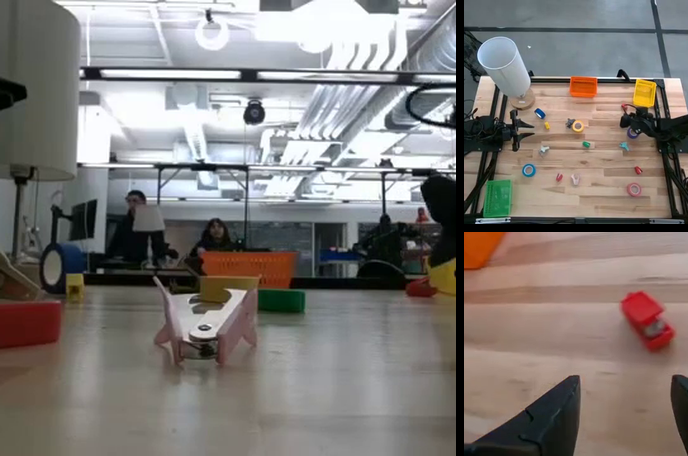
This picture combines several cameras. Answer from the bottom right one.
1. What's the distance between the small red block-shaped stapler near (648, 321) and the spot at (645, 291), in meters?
0.047
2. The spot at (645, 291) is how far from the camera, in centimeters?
17.6
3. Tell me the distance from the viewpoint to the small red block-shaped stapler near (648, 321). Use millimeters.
136
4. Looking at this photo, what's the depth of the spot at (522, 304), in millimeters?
220
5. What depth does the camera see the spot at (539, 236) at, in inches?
10.4
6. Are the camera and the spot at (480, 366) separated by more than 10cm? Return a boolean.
True
